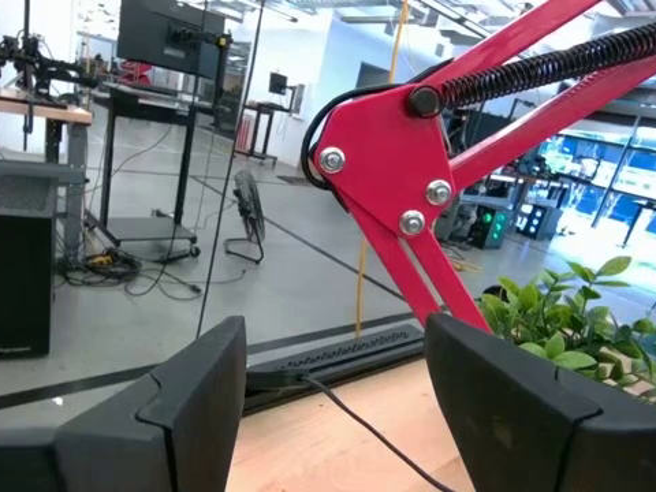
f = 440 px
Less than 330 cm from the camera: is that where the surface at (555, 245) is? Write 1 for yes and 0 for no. 0
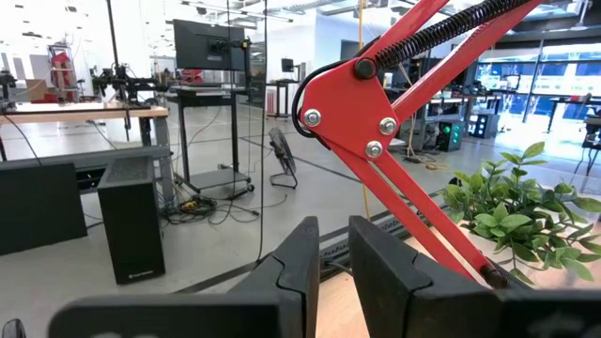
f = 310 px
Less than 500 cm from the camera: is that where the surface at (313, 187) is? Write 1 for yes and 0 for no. 1
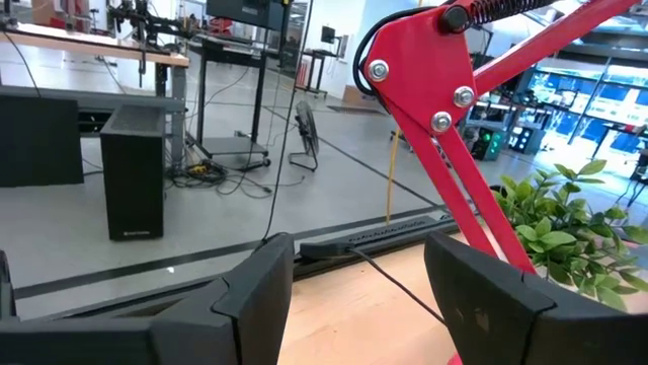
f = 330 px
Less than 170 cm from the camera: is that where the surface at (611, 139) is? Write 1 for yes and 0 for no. 0
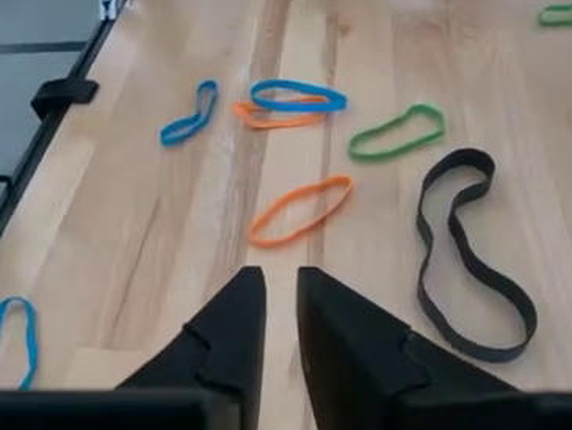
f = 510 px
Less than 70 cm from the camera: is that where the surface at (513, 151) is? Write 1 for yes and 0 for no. 1
